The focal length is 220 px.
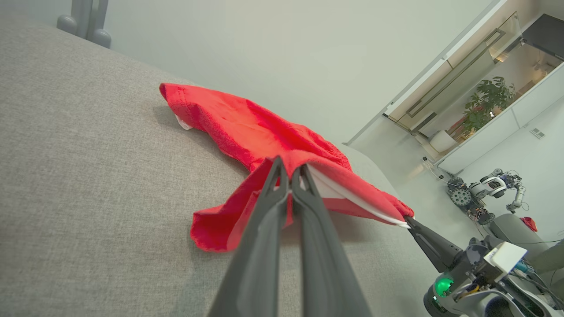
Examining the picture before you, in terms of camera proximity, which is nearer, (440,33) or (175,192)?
(175,192)

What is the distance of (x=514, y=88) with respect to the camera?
3.077 metres

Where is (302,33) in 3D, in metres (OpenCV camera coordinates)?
(0.059, -0.333, 0.599)

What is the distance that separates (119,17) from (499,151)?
4.031m

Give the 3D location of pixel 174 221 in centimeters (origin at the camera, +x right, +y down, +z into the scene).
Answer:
(-8.7, 5.7, 17.4)

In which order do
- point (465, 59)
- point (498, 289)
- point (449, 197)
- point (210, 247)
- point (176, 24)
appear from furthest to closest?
point (465, 59)
point (449, 197)
point (176, 24)
point (498, 289)
point (210, 247)

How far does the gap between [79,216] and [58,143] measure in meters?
0.066

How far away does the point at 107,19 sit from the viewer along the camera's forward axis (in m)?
0.485

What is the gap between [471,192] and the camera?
2.239 m

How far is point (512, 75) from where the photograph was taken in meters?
3.068

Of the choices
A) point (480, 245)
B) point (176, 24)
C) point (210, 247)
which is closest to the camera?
point (210, 247)

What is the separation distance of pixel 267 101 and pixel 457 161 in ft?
10.763

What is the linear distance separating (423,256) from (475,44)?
3.878 metres

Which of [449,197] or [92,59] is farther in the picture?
[449,197]

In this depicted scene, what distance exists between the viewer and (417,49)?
0.699m

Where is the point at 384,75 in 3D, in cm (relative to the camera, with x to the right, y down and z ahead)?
(36.5, -26.9, 74.9)

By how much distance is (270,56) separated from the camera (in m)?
0.628

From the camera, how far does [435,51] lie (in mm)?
718

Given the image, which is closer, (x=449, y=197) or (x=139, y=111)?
(x=139, y=111)

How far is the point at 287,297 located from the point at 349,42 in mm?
678

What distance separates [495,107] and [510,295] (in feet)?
14.481

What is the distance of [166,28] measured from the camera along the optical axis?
1.720ft

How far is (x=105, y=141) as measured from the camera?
18.4 cm
